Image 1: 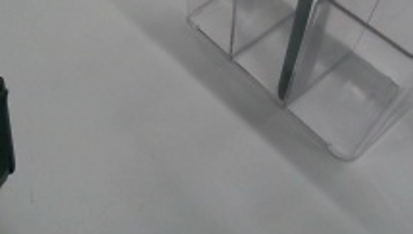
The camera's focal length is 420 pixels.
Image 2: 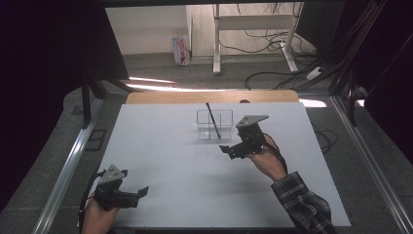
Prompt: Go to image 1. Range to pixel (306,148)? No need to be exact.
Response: about 217 mm

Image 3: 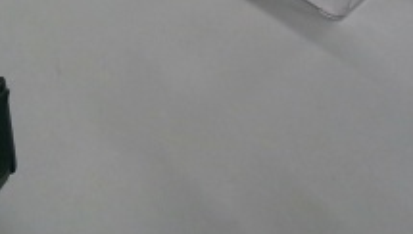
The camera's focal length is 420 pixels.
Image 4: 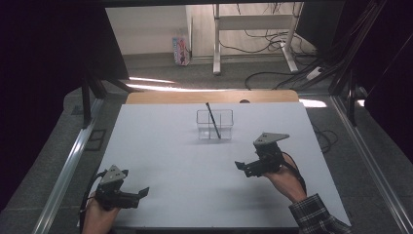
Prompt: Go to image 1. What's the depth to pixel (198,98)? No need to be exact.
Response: about 230 mm

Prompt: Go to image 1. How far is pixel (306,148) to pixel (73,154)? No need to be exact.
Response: about 118 mm

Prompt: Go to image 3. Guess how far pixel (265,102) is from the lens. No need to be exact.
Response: about 212 mm

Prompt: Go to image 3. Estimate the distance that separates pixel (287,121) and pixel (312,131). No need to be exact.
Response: about 12 mm

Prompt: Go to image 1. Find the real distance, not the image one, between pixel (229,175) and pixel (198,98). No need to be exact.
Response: about 46 mm

